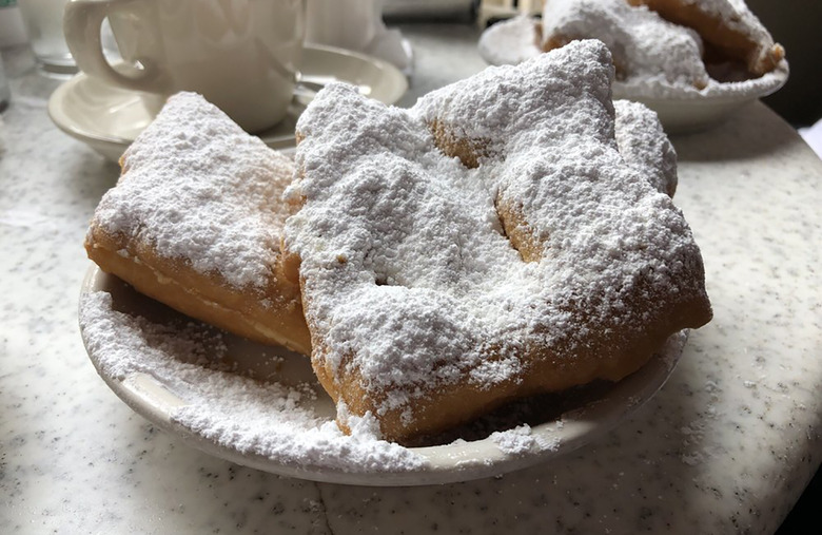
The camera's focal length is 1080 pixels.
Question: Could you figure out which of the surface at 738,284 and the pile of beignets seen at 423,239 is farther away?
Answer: surface at 738,284

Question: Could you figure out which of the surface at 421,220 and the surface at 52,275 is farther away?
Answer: surface at 52,275

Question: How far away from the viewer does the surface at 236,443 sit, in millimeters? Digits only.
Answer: 224

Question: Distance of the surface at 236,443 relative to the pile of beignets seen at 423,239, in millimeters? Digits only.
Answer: 70

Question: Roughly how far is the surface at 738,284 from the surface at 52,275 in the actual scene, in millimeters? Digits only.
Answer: 213

